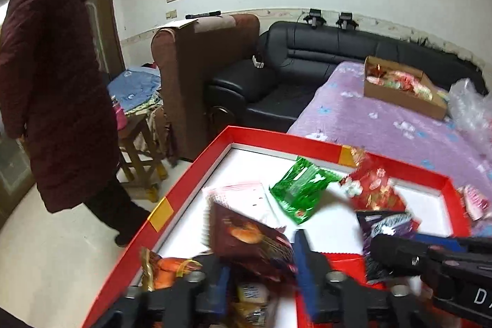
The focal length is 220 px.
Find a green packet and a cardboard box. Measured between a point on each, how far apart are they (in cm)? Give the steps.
Green packet: at (297, 192), depth ~ 17.7 cm
Cardboard box: at (435, 107), depth ~ 33.1 cm
Difference across the image ~ 37.3 cm
Depth difference = 33.1 - 17.7 = 15.4 cm
Total distance = sqrt(difference across the image**2 + depth difference**2) = sqrt(37.3**2 + 15.4**2) = 40.4 cm
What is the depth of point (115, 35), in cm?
188.0
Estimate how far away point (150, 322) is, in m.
0.062
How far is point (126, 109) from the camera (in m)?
1.315
